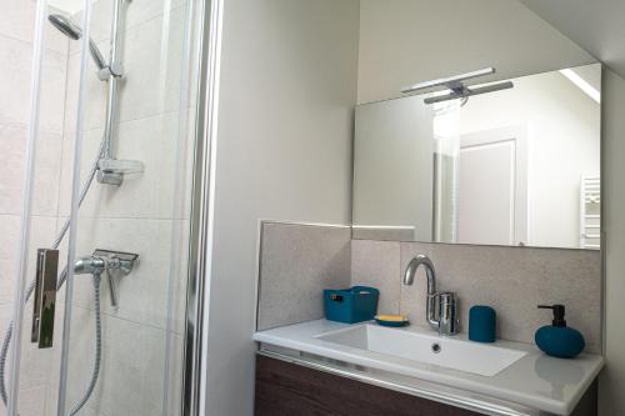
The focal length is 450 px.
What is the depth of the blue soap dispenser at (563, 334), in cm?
119.4
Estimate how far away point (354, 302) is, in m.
1.592
